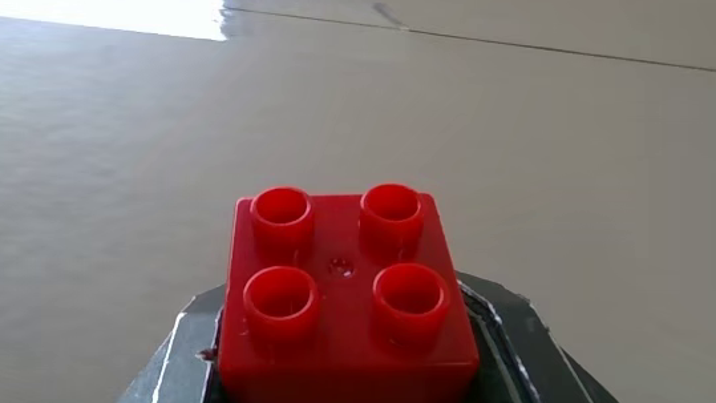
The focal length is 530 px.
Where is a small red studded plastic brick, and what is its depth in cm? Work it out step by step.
Location: (347, 349)
Edge pixels: (220, 338), (469, 329)
Size in the image = √((469 - 220)² + (338 - 329)²) = 249 px
Physical size ≈ 3.2 cm
Depth = focal length · physical size / size in the image = 530 · 3.2 / 249 = 6.8 cm
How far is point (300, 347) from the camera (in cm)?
6.5
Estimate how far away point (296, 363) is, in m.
0.064
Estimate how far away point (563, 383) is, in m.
0.062
